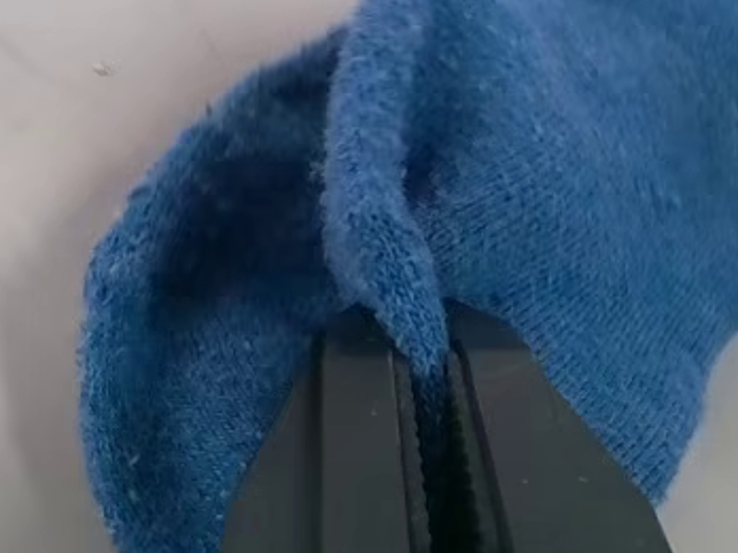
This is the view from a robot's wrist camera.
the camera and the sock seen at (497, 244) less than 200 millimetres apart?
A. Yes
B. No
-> A
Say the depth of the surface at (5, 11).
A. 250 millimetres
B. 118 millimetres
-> B
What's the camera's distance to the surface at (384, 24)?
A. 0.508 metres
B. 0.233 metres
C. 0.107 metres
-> C
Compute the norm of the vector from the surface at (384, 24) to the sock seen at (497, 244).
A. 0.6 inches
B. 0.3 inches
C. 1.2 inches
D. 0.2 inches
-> C
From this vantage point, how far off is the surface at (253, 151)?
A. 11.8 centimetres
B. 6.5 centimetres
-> A
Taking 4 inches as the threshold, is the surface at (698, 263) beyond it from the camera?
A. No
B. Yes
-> B
